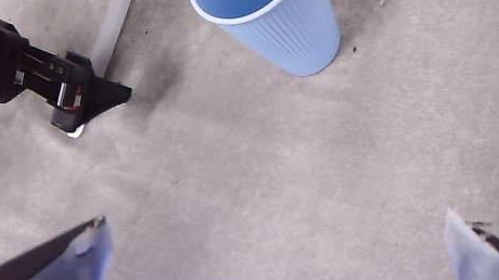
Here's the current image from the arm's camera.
How much does the wrist need to advance for the fingertips to be even with the brush at (114, 18)?
A: 38.6 cm B: 54.9 cm
Answer: A
Vertical offset of the brush at (114, 18) w.r.t. gripper axis, gripper frame.
Answer: 0.4 cm up.
How far do I need to slide sideways to line up with the brush at (114, 18)?
A: 16.8 cm right B: 16.8 cm left
Answer: B
